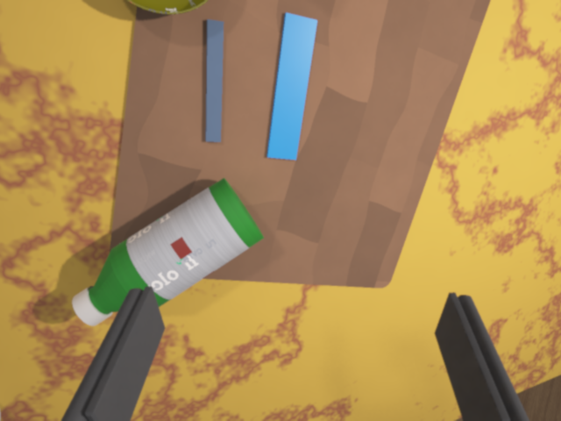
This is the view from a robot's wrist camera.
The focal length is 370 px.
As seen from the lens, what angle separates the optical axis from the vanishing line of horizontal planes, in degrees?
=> 64
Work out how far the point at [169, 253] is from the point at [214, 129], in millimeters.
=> 110
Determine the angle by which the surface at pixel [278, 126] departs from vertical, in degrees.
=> 90
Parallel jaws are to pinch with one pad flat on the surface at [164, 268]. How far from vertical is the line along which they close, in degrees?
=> 12
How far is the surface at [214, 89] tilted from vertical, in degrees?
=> 90
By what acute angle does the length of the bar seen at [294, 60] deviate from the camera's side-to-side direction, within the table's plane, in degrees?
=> 82
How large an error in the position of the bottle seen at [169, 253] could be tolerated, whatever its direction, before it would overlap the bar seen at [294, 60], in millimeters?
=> 43
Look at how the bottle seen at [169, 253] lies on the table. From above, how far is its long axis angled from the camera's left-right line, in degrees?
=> 30
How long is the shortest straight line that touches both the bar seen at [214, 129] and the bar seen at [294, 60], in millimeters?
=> 43
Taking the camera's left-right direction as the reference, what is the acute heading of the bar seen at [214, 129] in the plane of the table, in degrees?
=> 85
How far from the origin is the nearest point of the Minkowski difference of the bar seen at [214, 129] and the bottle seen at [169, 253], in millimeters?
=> 31
